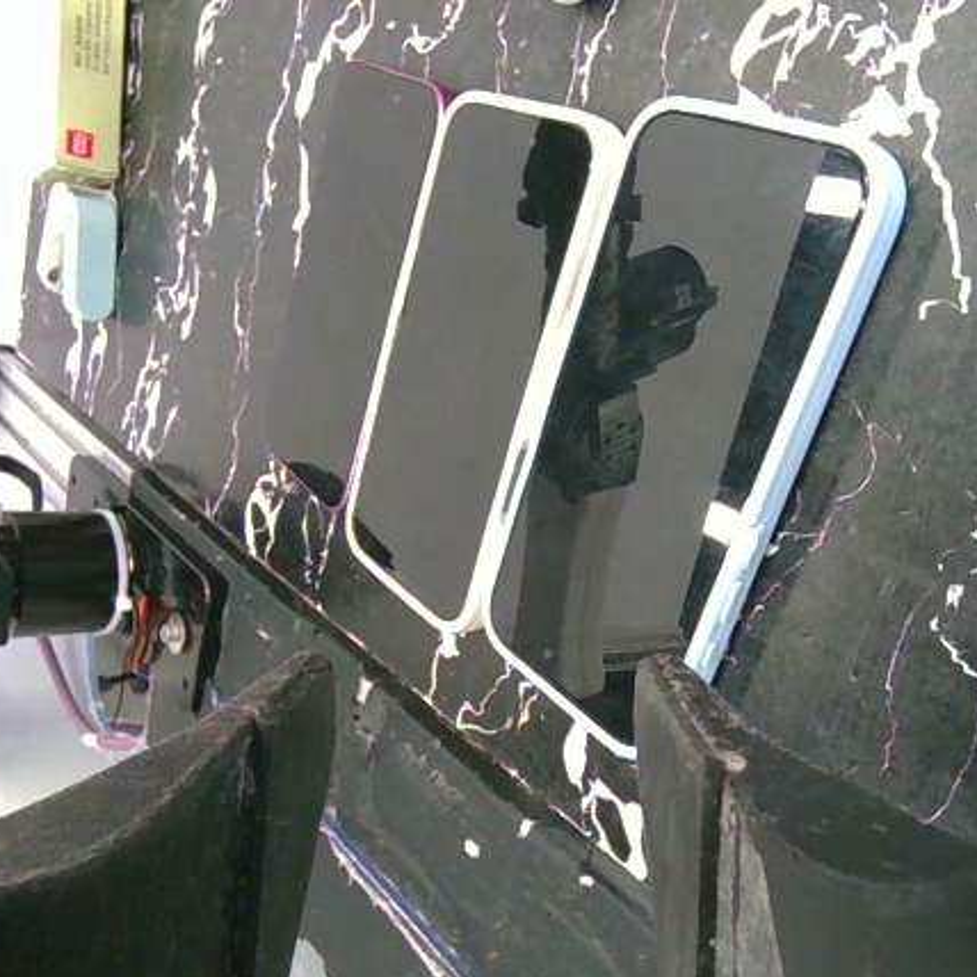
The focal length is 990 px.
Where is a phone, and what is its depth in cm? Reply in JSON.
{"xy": [526, 158], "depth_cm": 27.2}
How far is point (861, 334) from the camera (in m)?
0.211
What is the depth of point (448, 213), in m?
0.297
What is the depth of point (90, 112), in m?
0.503
